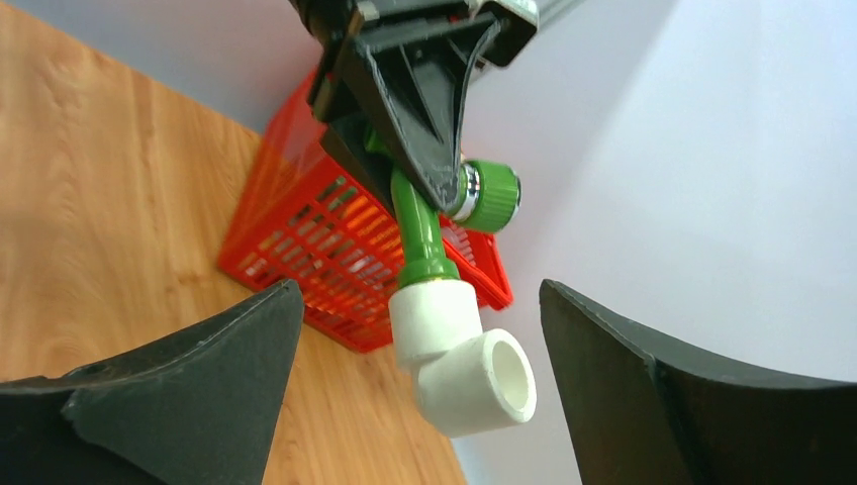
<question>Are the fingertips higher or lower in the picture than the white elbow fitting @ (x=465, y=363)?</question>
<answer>Higher.</answer>
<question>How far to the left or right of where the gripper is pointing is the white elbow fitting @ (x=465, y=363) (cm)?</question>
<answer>Right 2.0 centimeters.</answer>
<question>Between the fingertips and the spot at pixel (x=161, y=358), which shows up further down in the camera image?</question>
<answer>The spot at pixel (x=161, y=358).</answer>
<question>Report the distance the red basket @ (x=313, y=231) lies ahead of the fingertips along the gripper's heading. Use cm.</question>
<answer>22.1 centimeters.</answer>
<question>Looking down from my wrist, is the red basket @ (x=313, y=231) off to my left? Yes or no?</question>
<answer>Yes.</answer>
